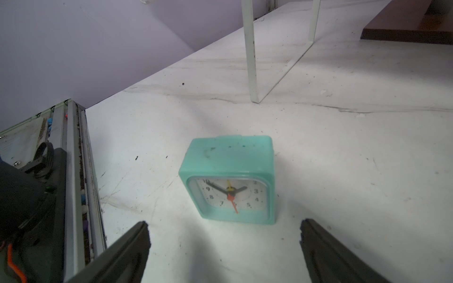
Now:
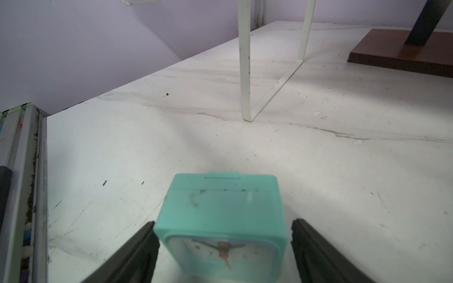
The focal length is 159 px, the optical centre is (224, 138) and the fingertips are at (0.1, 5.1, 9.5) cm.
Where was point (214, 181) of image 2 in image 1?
[222, 141]
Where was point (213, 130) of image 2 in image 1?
[225, 112]
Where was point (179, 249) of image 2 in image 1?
[197, 192]
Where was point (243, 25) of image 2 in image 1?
[246, 13]
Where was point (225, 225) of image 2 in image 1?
[229, 168]
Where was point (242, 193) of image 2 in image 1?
[243, 148]
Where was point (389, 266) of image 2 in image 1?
[374, 214]
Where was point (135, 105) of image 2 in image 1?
[156, 95]
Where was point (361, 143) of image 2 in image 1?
[364, 117]
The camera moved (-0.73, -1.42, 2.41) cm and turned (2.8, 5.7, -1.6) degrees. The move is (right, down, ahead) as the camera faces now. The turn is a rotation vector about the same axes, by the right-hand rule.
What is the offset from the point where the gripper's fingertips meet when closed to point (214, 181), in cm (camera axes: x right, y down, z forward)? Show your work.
Same point in image 1: (222, 141)
Lens distortion: small
Corrected for the turn = (222, 141) rotated by (-2.8, -5.7, 1.6) degrees = (206, 149)
Parallax in y = 149 - 181 = -32 px
Pixels from centre = 149 - 138 = 11 px
Depth = (focal length * move down - pixels from centre * move ahead) / parallax = (159 * (-1.42) - 11 * 2.41) / (-32) = (-225.78 - 26.51) / (-32) = -252.29 / (-32) = 7.9 cm
Right of the camera = (x - centre x) * depth / focal length = (214 - 224) * 7.9 / 159 = -0.5 cm
Down from the camera = (y - centre y) * depth / focal length = (181 - 138) * 7.9 / 159 = 2.1 cm
Offset = (right, down, depth) - fingertips = (-0.5, 2.1, 7.9) - (0.1, 5.1, 9.5) = (-0.6, -3.0, -1.6) cm
Would closing now pinch that exact spot? no
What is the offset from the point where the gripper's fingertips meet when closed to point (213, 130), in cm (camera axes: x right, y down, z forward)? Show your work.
Same point in image 1: (225, 112)
Lens distortion: small, but non-square pixels can throw off triangulation
Depth ~ 20.9 cm
Right of the camera ~ -1.3 cm
Down from the camera ~ -1.0 cm
Offset = (right, down, depth) - fingertips = (-1.3, -1.0, 20.9) - (0.1, 5.1, 9.5) = (-1.4, -6.1, 11.4) cm
Would closing now pinch that exact spot? no
